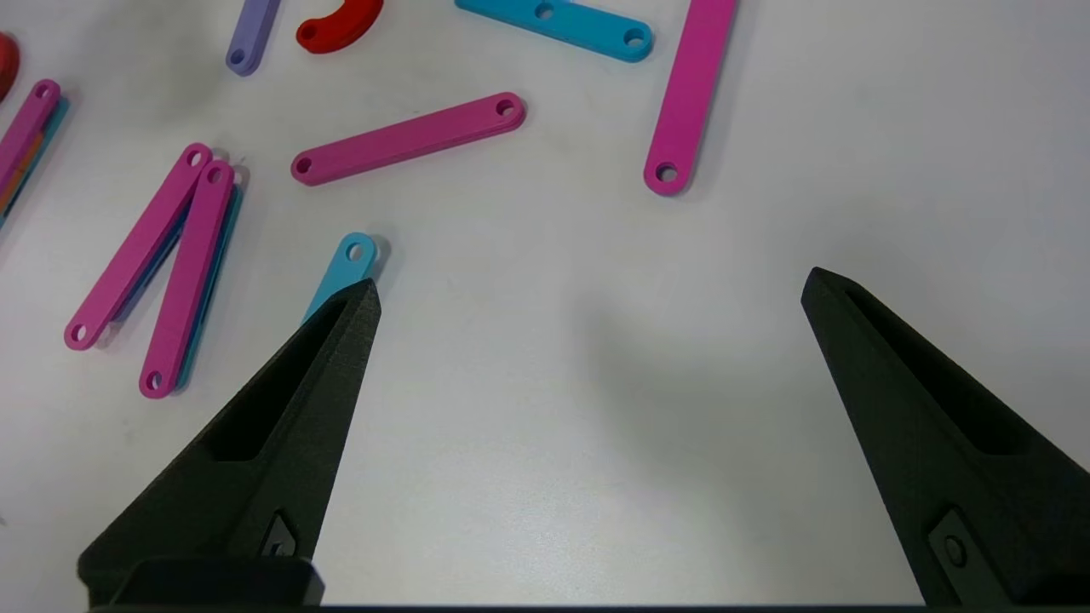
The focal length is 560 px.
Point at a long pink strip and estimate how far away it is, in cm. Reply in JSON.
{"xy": [164, 360], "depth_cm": 27.9}
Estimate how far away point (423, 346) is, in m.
0.260
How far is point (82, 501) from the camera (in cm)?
28.4
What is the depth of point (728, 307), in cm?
23.3
